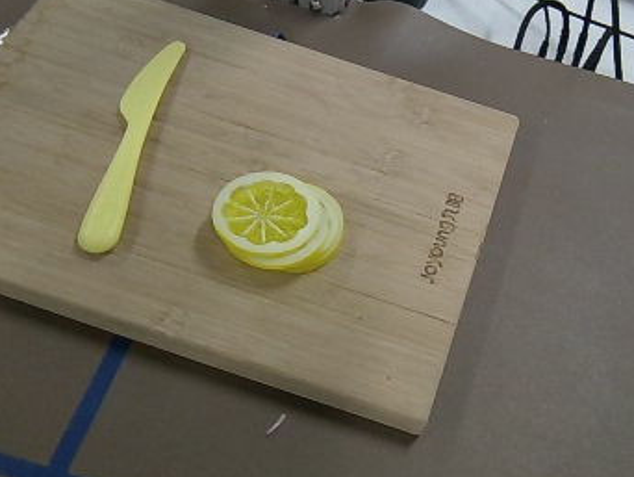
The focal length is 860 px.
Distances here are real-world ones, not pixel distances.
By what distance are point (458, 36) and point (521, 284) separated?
21.9 cm

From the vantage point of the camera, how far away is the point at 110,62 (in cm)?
57.2

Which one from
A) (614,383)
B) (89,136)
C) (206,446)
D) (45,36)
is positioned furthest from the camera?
(45,36)

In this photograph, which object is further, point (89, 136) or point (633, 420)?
point (89, 136)

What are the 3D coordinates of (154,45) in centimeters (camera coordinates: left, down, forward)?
(10.5, -12.6, 58.4)

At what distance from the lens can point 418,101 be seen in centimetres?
57.4

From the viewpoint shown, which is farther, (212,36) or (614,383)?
(212,36)

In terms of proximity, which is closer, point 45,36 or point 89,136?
point 89,136

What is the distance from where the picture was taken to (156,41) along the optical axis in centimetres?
58.6

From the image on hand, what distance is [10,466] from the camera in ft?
1.40

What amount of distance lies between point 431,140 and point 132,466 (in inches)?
10.62

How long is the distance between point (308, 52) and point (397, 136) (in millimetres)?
92

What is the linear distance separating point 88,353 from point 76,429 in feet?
0.14

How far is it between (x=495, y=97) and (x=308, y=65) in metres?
0.13

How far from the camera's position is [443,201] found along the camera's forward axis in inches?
20.62

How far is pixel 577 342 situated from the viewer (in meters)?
0.48

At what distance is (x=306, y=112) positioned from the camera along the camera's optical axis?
1.833ft

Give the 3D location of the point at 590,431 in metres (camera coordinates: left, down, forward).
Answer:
(-0.149, 0.106, 0.453)

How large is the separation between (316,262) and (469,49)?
0.783 ft

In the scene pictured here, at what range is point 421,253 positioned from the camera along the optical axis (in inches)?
19.62

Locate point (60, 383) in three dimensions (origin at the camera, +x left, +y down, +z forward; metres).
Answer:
(0.130, 0.074, 0.454)

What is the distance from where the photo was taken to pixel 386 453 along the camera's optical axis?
0.44m

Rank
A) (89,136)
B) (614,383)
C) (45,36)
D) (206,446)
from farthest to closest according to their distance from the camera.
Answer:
1. (45,36)
2. (89,136)
3. (614,383)
4. (206,446)
